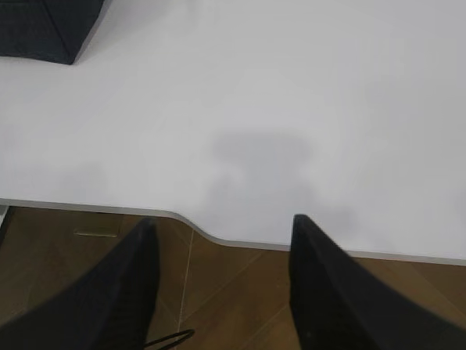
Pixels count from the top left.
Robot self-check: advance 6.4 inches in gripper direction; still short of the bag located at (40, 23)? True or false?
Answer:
true
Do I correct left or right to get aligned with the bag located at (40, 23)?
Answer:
left
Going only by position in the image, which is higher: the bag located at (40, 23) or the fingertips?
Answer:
the bag located at (40, 23)
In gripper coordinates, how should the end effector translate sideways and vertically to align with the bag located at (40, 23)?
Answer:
left 7.2 inches, up 1.5 inches
